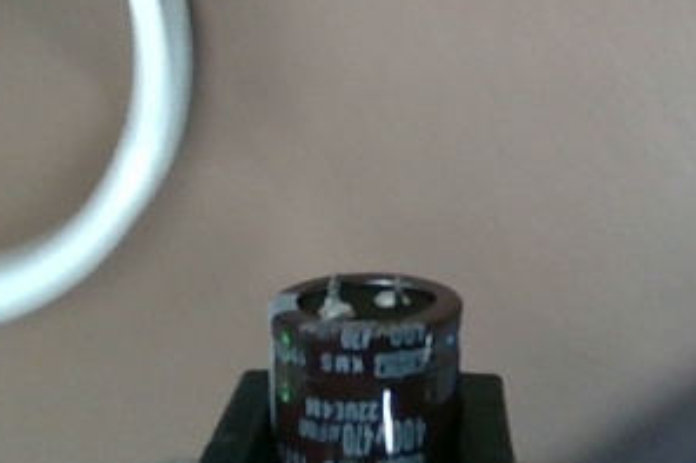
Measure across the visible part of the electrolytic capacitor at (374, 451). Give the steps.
Real size ~ 2.8 cm
Edge pixels: (275, 450), (459, 452)
Size in pixels = sqrt((459 - 275)**2 + (452 - 450)**2) = 184 px
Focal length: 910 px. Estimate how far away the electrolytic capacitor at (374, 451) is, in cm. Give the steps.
Depth = focal length * real size / size in pixels = 910 * 2.8 / 184 = 13.8 cm
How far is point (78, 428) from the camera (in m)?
0.296
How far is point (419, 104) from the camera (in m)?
0.272
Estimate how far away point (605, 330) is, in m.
0.289
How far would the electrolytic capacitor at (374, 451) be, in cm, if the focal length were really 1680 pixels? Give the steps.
Depth = focal length * real size / size in pixels = 1680 * 2.8 / 184 = 25.6 cm
